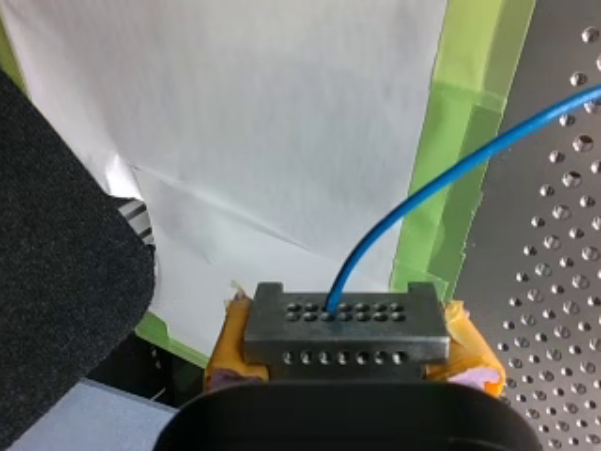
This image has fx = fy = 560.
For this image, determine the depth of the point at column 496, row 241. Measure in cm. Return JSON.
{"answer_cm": 32.3}
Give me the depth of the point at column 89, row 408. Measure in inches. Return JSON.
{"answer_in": 23.4}
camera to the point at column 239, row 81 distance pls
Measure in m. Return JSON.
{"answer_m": 0.385}
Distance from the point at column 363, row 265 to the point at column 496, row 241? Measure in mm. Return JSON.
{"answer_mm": 101}
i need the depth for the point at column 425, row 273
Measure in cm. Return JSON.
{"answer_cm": 36.5}
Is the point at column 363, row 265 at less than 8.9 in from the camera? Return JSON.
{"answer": false}
